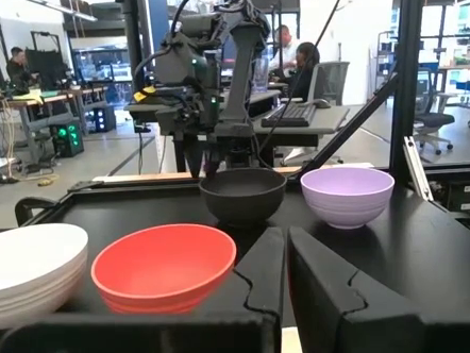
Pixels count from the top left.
Report fingertip-to-pale lavender bowl at [349, 208] range. (Unit: cm) Something like 43.2 centimetres.
How far sideways must you move the gripper to be aligned with the white bowl at [6, 265] in cm? It comes to 31.6 centimetres left.
Looking down the gripper's axis, how far ahead of the tips is the white bowl at [6, 265] in cm? About 26.4 centimetres, forward only.
Would you say the black bowl at [247, 199] is less than 80 centimetres from the gripper's fingertips? Answer yes or no. Yes
tell me up or down in the wrist image to point at the white bowl at [6, 265] Down, in the image.
